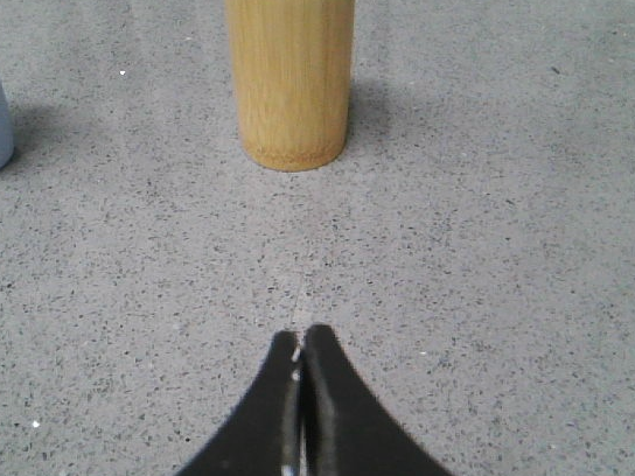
Looking at the spot at [265, 428] and the spot at [68, 335], what sits nearer the lens is the spot at [265, 428].
From where the picture was taken, the spot at [187, 441] is about 27.3 cm away.
The spot at [556, 121] lies at roughly 44.5 cm from the camera.
